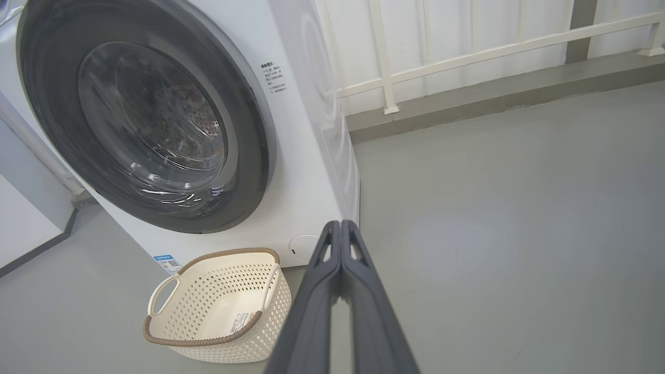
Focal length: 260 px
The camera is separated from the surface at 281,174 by 49.6 centimetres.
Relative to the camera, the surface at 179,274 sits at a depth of 59.7 centimetres.
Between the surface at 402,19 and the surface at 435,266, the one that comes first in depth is the surface at 435,266.
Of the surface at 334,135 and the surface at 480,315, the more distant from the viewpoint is the surface at 334,135.
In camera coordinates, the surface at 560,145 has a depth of 80.0 centimetres.
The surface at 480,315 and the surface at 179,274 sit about 64.1 centimetres from each other.
